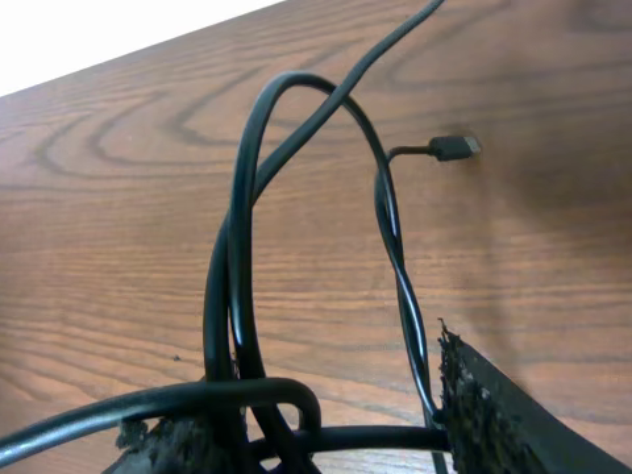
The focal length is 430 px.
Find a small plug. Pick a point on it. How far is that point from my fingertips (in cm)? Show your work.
Where the fingertips would meet: at (337, 392), depth ≈ 9.5 cm
Small plug: at (449, 146), depth ≈ 27.9 cm
Ahead = object depth - fingertip depth = 27.9 - 9.5 = 18.4 cm
Right of the fingertips ≈ 7.3 cm
Down from the fingertips ≈ -9.2 cm
Straight-line distance = sqrt(ahead^2 + right^2 + down^2) = sqrt(18.4^2 + 7.3^2 + (-9.2)^2) = 21.8 cm
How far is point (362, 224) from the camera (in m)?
0.295
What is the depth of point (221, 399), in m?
0.075
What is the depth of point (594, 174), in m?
0.245
